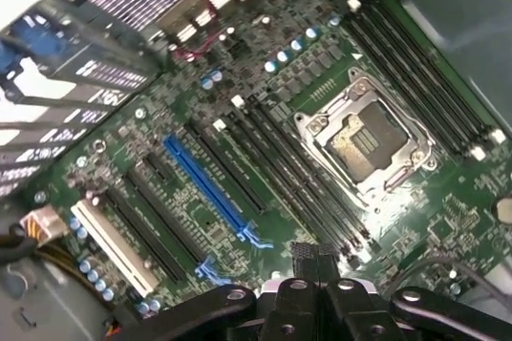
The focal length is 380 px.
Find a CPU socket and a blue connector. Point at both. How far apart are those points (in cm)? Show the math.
CPU socket: at (363, 136), depth ~ 30.0 cm
Blue connector: at (244, 230), depth ~ 28.2 cm
Difference in the image plane ~ 11.6 cm
Depth difference = 30.0 - 28.2 = 1.8 cm
Total distance = sqrt(difference in the image plane**2 + depth difference**2) = sqrt(11.6**2 + 1.8**2) = 11.7 cm
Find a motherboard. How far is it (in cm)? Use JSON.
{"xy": [320, 125], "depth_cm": 29.4}
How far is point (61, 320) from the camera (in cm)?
25.5
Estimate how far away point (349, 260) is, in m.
0.288
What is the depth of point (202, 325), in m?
0.088
